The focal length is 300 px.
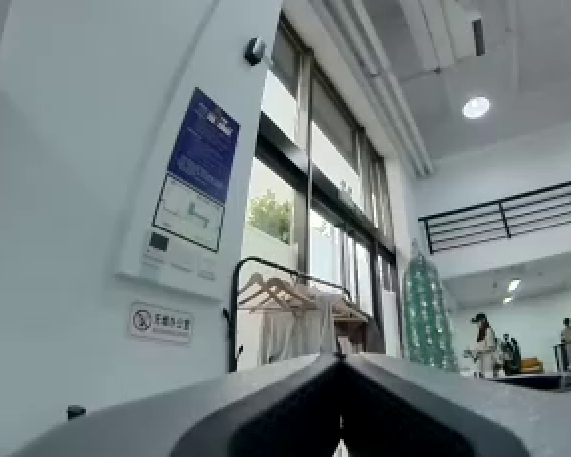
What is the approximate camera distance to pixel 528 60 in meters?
3.92

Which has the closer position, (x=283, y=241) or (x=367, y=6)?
(x=283, y=241)

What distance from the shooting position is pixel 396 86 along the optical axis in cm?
424.1

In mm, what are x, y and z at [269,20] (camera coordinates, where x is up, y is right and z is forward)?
(1580, -169, 2015)

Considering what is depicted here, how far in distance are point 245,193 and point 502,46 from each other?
17.801 ft

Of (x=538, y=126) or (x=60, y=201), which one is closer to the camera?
(x=60, y=201)

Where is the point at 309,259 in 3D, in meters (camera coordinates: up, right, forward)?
(-0.248, 0.187, 2.395)

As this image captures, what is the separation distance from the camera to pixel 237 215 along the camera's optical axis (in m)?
1.37

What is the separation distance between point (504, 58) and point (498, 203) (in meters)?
2.88

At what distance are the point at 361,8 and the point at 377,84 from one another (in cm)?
133.5

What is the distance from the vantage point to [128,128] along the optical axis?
3.320 feet

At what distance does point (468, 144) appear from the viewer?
584.0 centimetres

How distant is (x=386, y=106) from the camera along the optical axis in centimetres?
464.6

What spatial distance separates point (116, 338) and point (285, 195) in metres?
1.87

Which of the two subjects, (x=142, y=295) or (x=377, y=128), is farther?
(x=377, y=128)

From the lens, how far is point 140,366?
2.917 feet

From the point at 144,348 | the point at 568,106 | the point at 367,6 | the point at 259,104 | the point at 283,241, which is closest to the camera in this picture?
the point at 144,348

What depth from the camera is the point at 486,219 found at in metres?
5.24

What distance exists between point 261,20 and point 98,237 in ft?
6.17

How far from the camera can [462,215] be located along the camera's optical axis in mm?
5580

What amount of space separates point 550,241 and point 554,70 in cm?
342.2

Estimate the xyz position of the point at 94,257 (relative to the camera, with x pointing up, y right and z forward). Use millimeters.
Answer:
(-91, -575, 855)

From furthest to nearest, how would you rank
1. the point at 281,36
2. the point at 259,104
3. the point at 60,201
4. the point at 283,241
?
the point at 281,36, the point at 283,241, the point at 259,104, the point at 60,201
